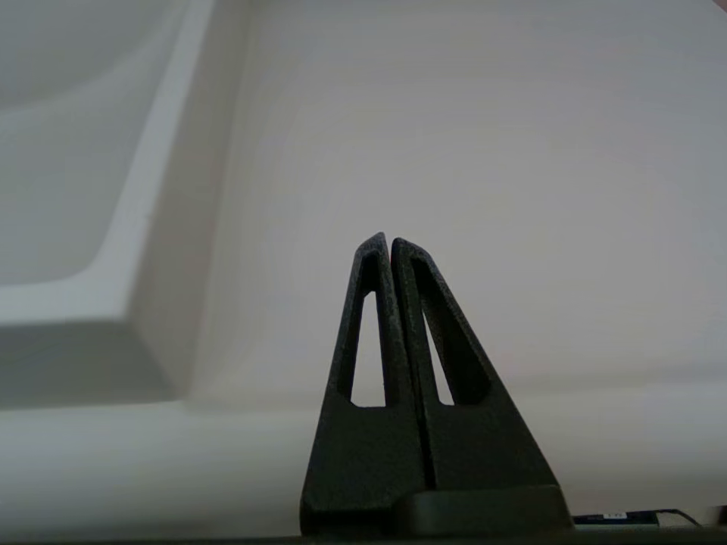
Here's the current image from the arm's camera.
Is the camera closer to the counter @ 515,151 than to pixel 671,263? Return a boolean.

False

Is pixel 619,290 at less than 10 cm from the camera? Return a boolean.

False

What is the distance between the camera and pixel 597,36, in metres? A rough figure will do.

The depth is 0.38 m.

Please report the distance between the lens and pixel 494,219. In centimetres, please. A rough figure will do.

Depth: 27 cm.

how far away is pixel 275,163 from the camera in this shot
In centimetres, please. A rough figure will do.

30 cm from the camera.

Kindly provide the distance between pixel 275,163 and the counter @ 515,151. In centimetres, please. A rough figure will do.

The distance is about 15 cm.

